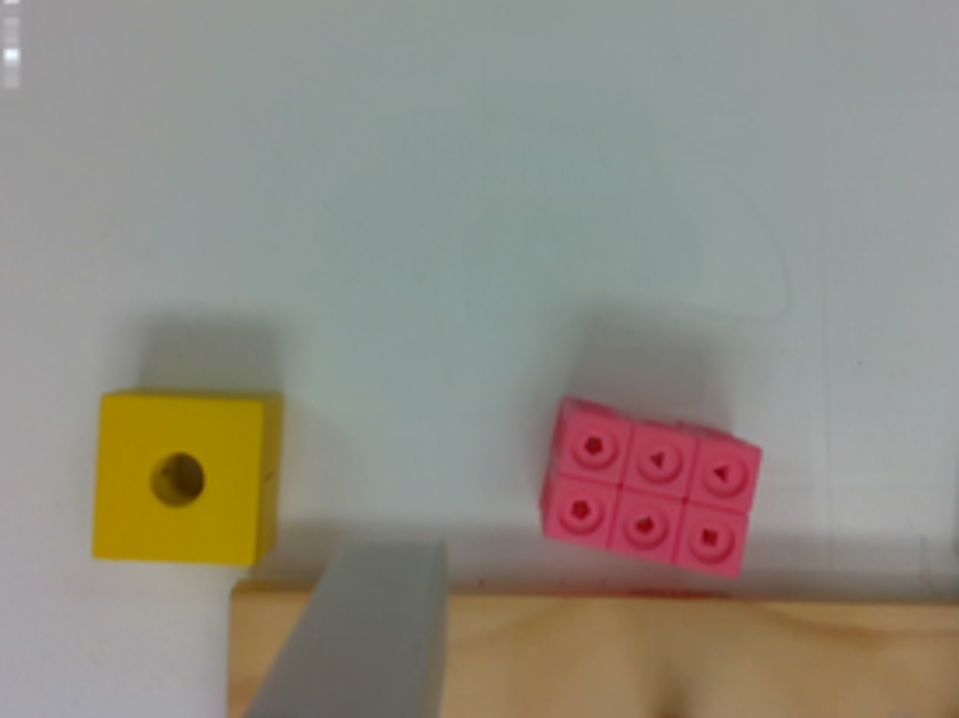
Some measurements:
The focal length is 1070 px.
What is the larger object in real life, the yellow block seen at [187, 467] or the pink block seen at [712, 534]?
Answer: yellow block
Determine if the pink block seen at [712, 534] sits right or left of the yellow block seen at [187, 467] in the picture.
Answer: right
